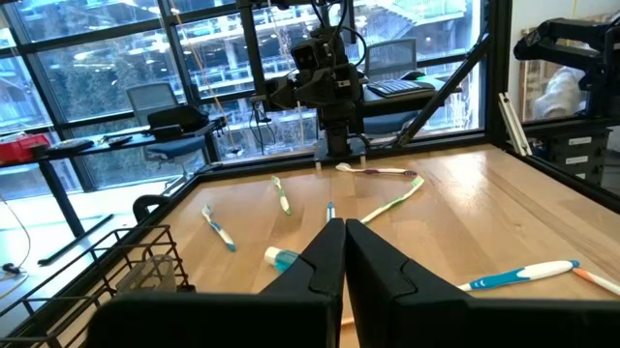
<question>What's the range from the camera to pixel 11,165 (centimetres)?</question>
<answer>214.7 centimetres</answer>
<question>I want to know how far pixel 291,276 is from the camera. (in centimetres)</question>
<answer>6.5 centimetres</answer>
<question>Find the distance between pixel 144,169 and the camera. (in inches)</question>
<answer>139.6 inches</answer>
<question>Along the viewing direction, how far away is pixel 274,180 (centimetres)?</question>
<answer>71.4 centimetres</answer>
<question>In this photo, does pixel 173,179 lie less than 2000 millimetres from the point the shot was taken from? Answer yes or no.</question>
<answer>no</answer>
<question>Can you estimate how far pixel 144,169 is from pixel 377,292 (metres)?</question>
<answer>3.976 metres</answer>
